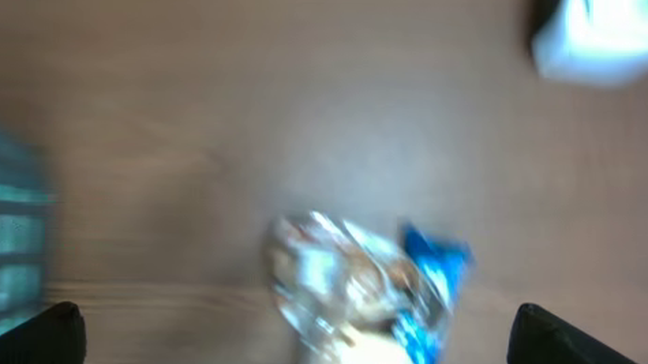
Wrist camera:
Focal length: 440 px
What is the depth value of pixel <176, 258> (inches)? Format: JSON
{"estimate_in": 15.7}
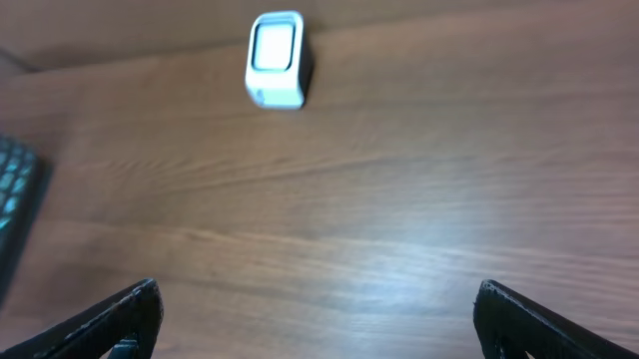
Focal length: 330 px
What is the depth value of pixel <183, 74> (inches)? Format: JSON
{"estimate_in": 25.7}
